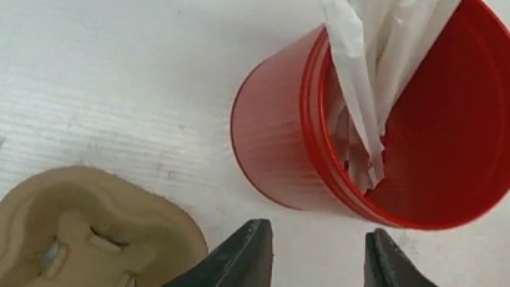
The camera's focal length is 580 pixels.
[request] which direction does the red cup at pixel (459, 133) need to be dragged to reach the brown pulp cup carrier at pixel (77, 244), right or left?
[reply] Left
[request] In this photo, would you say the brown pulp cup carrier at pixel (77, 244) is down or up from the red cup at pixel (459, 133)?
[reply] Down
